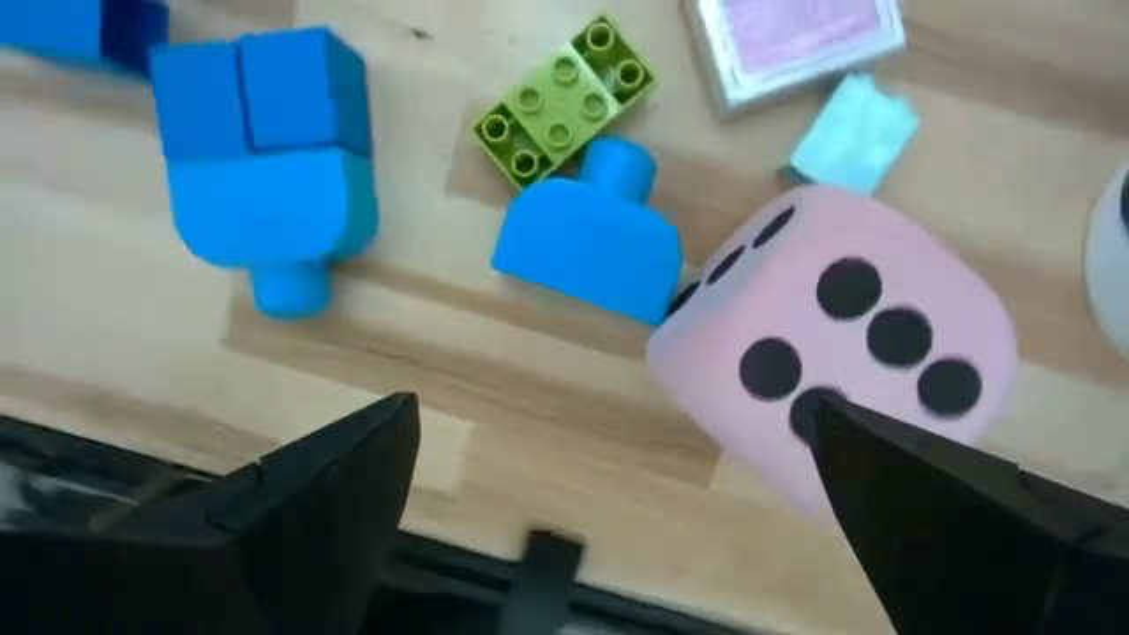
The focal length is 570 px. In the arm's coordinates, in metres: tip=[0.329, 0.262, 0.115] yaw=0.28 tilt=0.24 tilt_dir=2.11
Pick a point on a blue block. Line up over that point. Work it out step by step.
Blue block: at (591, 230)
Where the gripper would land: (611, 327)
Error right in the image ~ -0.007 m
Error up in the image ~ 0.037 m
Image right, in the arm's axes = (cos(yaw), sin(yaw)) = (cos(0.28), sin(0.28)) = (0.961, 0.276)
Image up, in the arm's axes = (-sin(yaw), cos(yaw)) = (-0.276, 0.961)
Move = error right * image right + error up * image up = -0.007 * (0.961, 0.276) + 0.037 * (-0.276, 0.961) = (-0.017, 0.034) m
New position = tip + move = (0.329, 0.262) + (-0.017, 0.034) = (0.312, 0.296) m
Length of the move = sqrt((-0.017)**2 + 0.034**2) = 0.038 m
Already lined up (within 0.02 m)? 0.038 >= 0.02, so no
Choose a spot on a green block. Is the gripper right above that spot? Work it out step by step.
Green block: at (563, 97)
Where the gripper would land: (611, 327)
Error right in the image ~ -0.017 m
Error up in the image ~ 0.084 m
Image right, in the arm's axes = (cos(yaw), sin(yaw)) = (cos(0.28), sin(0.28)) = (0.961, 0.276)
Image up, in the arm's axes = (-sin(yaw), cos(yaw)) = (-0.276, 0.961)
Move = error right * image right + error up * image up = -0.017 * (0.961, 0.276) + 0.084 * (-0.276, 0.961) = (-0.040, 0.076) m
New position = tip + move = (0.329, 0.262) + (-0.040, 0.076) = (0.289, 0.338) m
Length of the move = sqrt((-0.040)**2 + 0.076**2) = 0.086 m
Lined up (within 0.02 m)? 0.086 >= 0.02, so no
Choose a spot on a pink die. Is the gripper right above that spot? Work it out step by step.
Pink die: at (838, 344)
Where the gripper would land: (611, 327)
Error right in the image ~ 0.059 m
Error up in the image ~ 0.006 m (measured parallel to the ground, though from here the point appears below the landing spot)
Image right, in the arm's axes = (cos(yaw), sin(yaw)) = (cos(0.28), sin(0.28)) = (0.961, 0.276)
Image up, in the arm's axes = (-sin(yaw), cos(yaw)) = (-0.276, 0.961)
Move = error right * image right + error up * image up = 0.059 * (0.961, 0.276) + 0.006 * (-0.276, 0.961) = (0.055, 0.022) m
New position = tip + move = (0.329, 0.262) + (0.055, 0.022) = (0.384, 0.284) m
Length of the move = sqrt(0.055**2 + 0.022**2) = 0.059 m
Lined up (within 0.02 m)? 0.059 >= 0.02, so no
